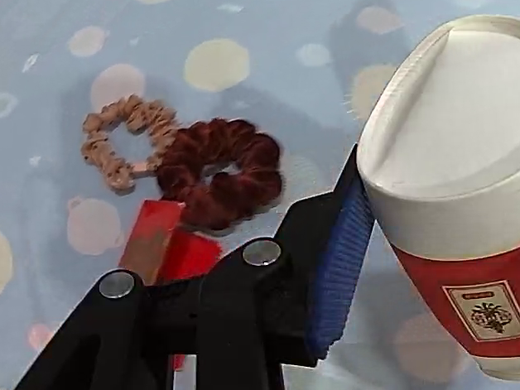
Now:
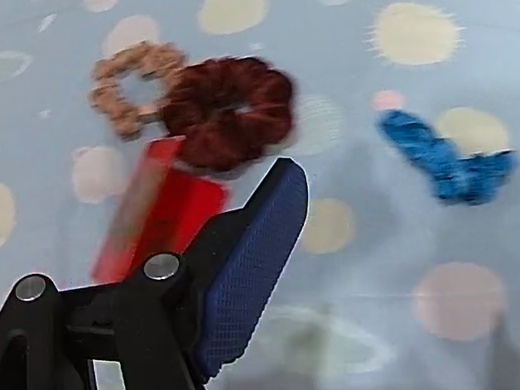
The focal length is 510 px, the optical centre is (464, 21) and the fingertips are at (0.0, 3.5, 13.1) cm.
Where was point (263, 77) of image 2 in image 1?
[252, 140]
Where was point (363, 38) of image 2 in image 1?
[342, 101]
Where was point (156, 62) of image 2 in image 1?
[146, 118]
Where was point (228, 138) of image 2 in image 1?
[224, 201]
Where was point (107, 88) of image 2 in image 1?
[98, 142]
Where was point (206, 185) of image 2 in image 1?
[203, 241]
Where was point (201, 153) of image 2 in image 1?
[198, 214]
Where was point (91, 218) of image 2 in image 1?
[91, 270]
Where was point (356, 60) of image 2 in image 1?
[335, 124]
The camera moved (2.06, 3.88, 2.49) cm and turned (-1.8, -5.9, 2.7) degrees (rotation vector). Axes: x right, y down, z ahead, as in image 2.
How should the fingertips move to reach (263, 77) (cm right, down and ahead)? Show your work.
Same point in image 1: (252, 140)
Lens distortion: too large to triangulate
Estimated depth ≈ 29.0 cm
Right of the camera ≈ -12.1 cm
Down from the camera ≈ 3.4 cm
From the fingertips = (right, down, depth) - fingertips = (-12.1, 3.4, 29.0) - (0.0, 3.5, 13.1) = (-12.1, -0.1, 15.9) cm
Between the fingers? no
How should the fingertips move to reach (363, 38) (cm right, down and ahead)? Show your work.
Same point in image 1: (342, 101)
Lens distortion: small
With the camera's turn undone = (342, 101) rotated by (1.8, 5.9, -2.7) degrees = (400, 88)
Shift in y = 88 - 38 = 50 px
Pixels from centre = 88 - 21 = 67 px
Depth = (focal length × move down - pixels from centre × move ahead) / shift = (510 × 3.88 - 67 × 2.49) / 50 = (1978.8 - 166.83) / 50 = 1811.97 / 50 = 36.2 cm
Right of the camera = (x - centre x) × depth / focal length = (363 - 464) × 36.2 / 510 = -7.2 cm
Down from the camera = (y - centre y) × depth / focal length = (38 - 21) × 36.2 / 510 = 1.2 cm
From the fingertips = (right, down, depth) - fingertips = (-7.2, 1.2, 36.2) - (0.0, 3.5, 13.1) = (-7.2, -2.3, 23.1) cm
Between the fingers? no
